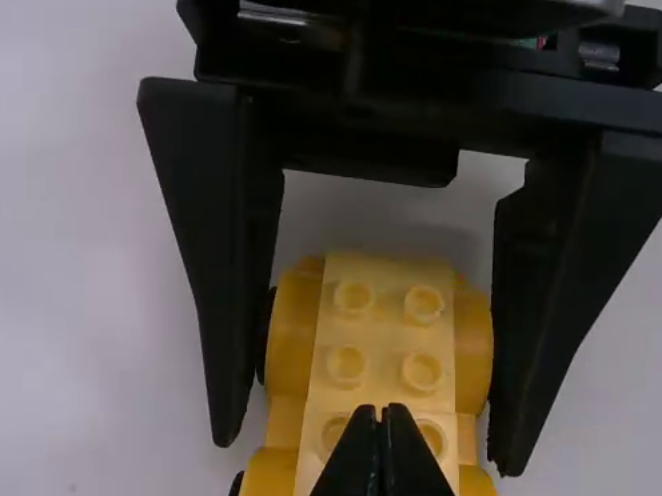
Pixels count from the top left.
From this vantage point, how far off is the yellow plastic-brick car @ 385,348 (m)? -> 0.115 meters
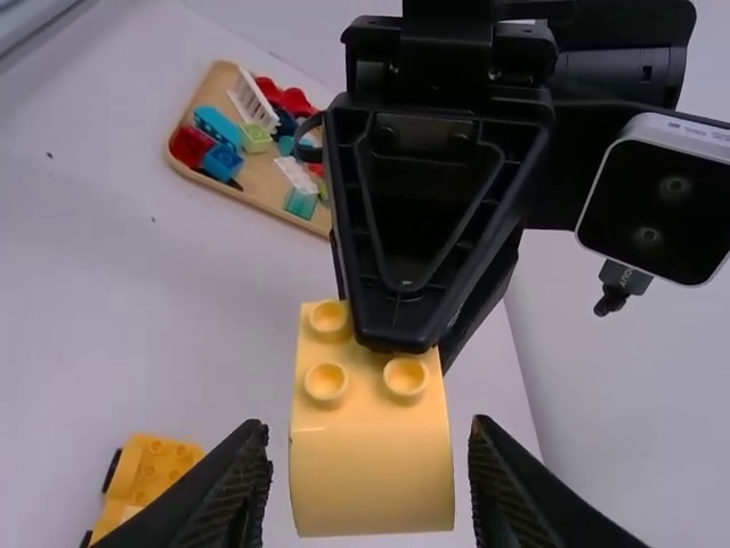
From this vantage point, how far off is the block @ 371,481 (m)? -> 0.085 meters
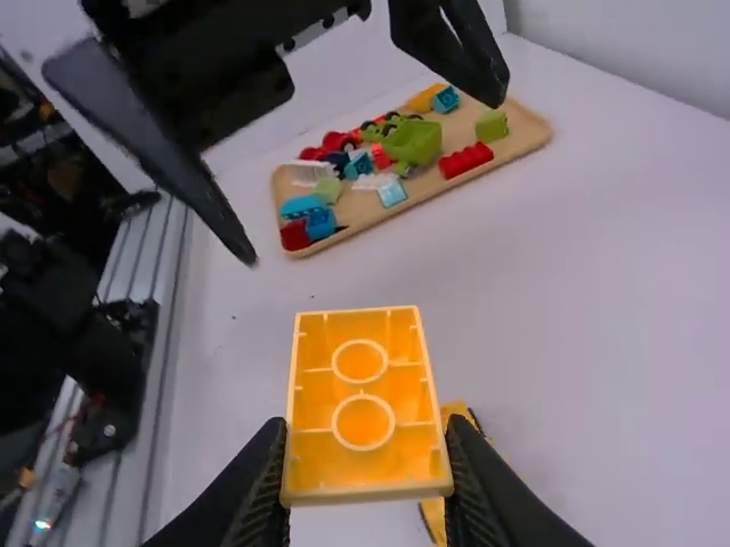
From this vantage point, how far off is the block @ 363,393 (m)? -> 0.101 meters
